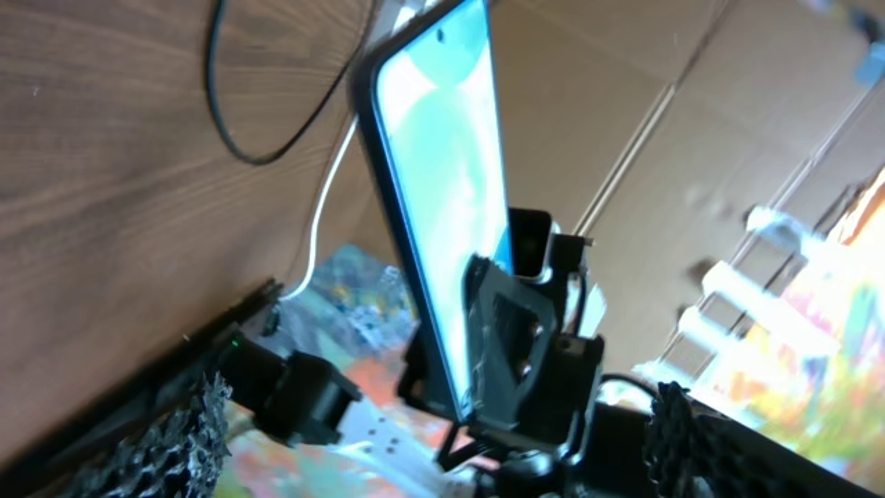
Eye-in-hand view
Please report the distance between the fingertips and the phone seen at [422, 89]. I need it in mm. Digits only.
80
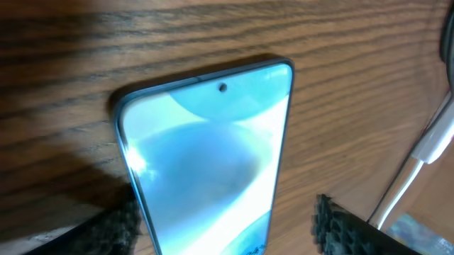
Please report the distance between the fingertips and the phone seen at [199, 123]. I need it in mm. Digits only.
38
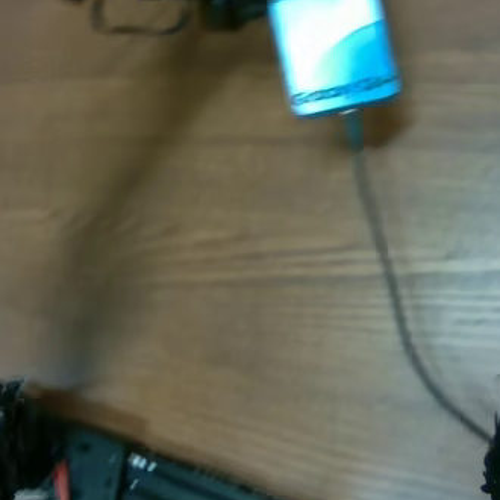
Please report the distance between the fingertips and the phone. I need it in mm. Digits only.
307
